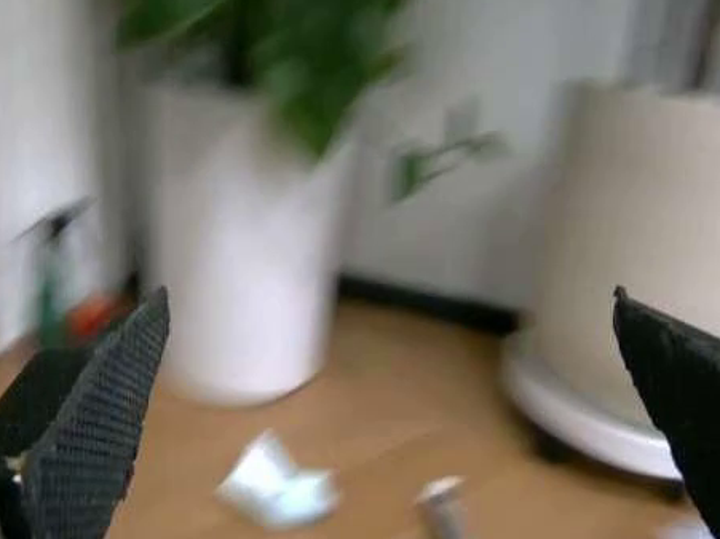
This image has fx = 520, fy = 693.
Prompt: please estimate depth for the white plant pot at [237, 259]
I need it in inches.
Response: 34.3 inches

Prompt: Let's figure out how wide the white plant pot at [237, 259] is. I need it in inches.
Response: 13.4 inches

